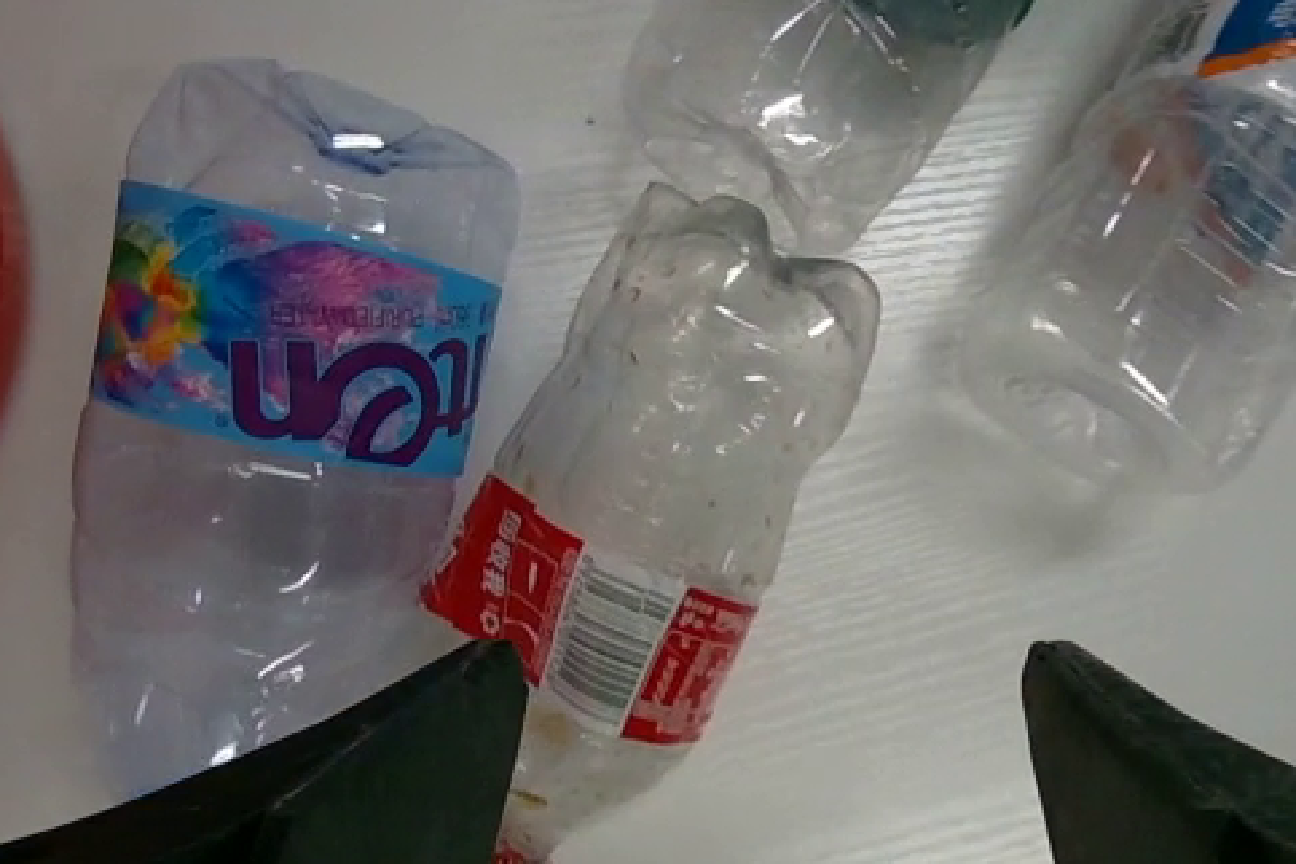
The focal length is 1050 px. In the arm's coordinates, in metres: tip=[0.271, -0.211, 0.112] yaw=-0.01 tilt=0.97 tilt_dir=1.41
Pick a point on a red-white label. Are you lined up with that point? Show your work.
Red-white label: at (631, 645)
Where the gripper would land if lowered vertically: (722, 650)
Offset right in the picture ≈ -0.017 m
Offset up in the picture ≈ 0.001 m
Picture right, in the arm's axes = (cos(yaw), sin(yaw)) = (cos(-0.01), sin(-0.01)) = (1.000, -0.010)
Picture up, in the arm's axes = (-sin(yaw), cos(yaw)) = (0.010, 1.000)
Move = offset right × picture right + offset up × picture up = -0.017 × (1.000, -0.010) + 0.001 × (0.010, 1.000) = (-0.017, 0.001) m
Goal = tip + move = (0.271, -0.211) + (-0.017, 0.001) = (0.254, -0.210) m
Length of the move = √((-0.017)² + 0.001²) = 0.017 m
Lined up (within 0.02 m)? 0.017 < 0.02, so yes
